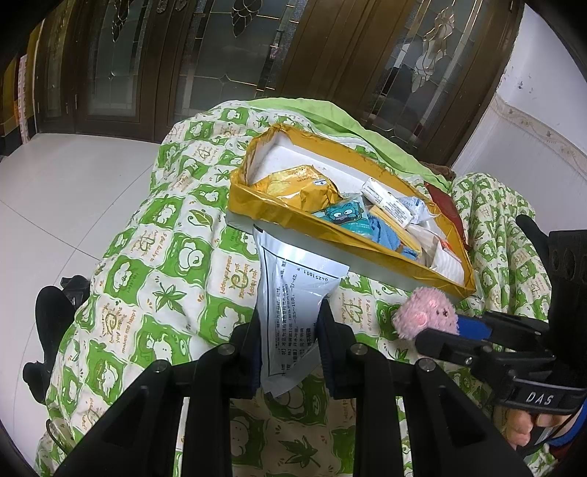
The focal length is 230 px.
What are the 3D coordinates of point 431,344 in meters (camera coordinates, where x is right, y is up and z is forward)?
(0.087, -0.061, 0.113)

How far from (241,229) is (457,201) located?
1.521 ft

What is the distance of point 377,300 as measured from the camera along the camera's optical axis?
0.195 meters

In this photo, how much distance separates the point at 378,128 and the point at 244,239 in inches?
41.26

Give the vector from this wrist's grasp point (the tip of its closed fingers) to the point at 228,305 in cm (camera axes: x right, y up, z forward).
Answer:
(-4.4, -0.5, 1.7)

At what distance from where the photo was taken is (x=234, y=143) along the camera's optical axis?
0.914 feet

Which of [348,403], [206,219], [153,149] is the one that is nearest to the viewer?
[348,403]

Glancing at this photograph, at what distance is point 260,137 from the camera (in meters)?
0.235

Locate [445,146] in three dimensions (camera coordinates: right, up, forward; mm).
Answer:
(814, 538, 916)

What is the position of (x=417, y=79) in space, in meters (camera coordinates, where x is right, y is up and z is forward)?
(0.577, 0.779, 0.709)

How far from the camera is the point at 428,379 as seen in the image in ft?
0.187

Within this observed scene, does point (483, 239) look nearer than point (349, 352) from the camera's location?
No

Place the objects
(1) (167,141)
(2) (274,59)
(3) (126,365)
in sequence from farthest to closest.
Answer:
(2) (274,59)
(1) (167,141)
(3) (126,365)

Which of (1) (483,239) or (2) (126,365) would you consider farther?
(1) (483,239)

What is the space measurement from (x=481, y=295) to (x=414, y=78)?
1012mm

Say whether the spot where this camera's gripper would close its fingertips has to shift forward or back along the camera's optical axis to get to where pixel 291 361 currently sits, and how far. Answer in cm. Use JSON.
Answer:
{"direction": "back", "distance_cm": 2.6}

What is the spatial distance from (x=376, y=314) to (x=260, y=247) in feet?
0.421

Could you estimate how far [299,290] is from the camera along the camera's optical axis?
0.388 feet

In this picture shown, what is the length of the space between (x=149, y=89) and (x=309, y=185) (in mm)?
1277

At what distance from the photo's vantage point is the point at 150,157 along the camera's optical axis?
94.1cm

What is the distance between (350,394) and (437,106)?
1243mm

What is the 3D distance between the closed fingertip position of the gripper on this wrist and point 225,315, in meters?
0.048

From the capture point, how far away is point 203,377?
6.3 centimetres

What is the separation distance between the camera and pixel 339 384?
67 millimetres

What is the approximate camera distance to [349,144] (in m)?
0.355

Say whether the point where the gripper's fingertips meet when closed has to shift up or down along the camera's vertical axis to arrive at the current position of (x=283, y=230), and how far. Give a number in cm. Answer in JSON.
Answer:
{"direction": "up", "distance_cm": 4.8}

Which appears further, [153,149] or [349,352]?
[153,149]
